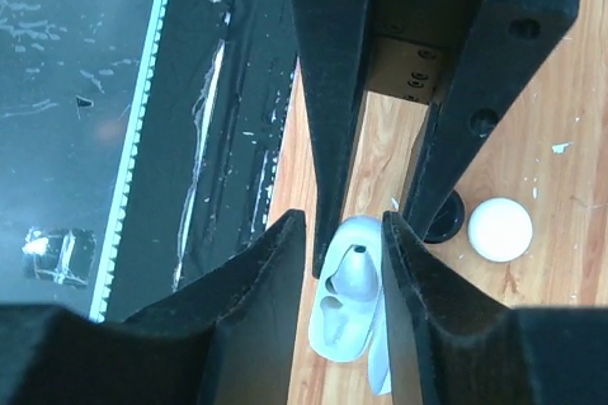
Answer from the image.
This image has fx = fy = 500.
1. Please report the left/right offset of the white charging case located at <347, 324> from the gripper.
right by 0.001 meters
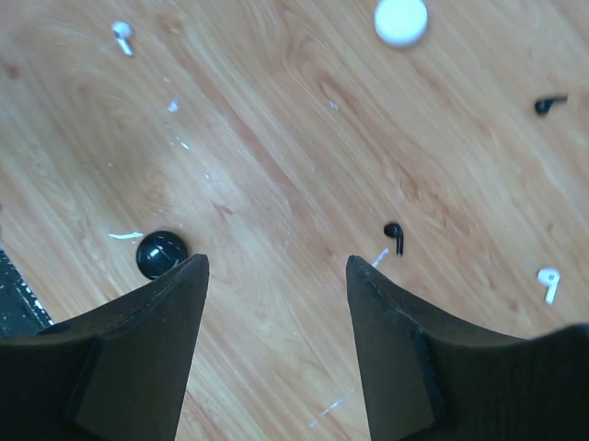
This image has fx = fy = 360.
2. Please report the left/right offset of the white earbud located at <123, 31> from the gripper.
left by 0.162 meters
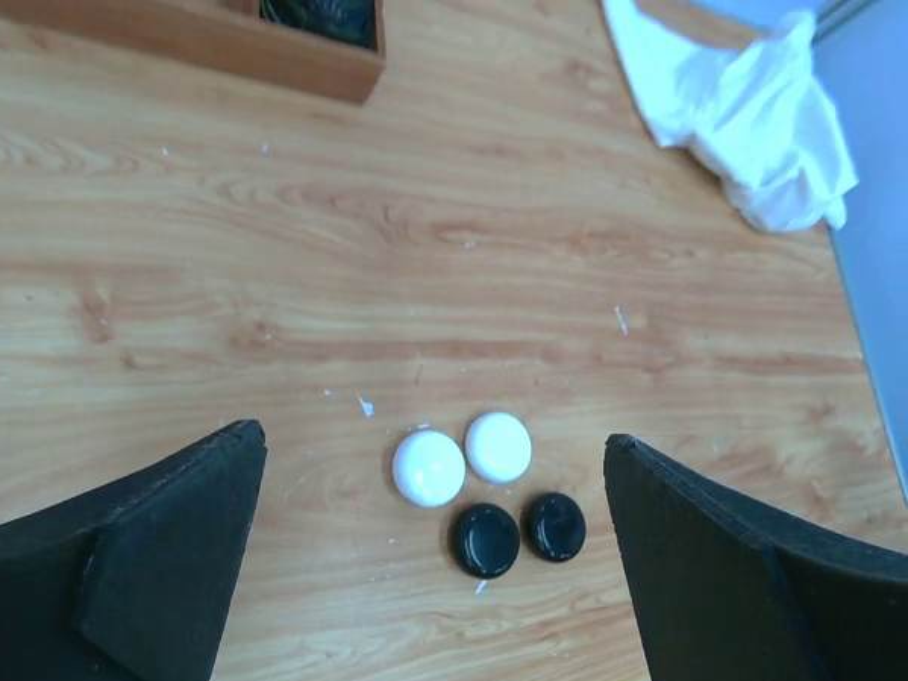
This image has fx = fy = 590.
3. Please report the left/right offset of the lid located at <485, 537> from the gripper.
right by 0.034 meters
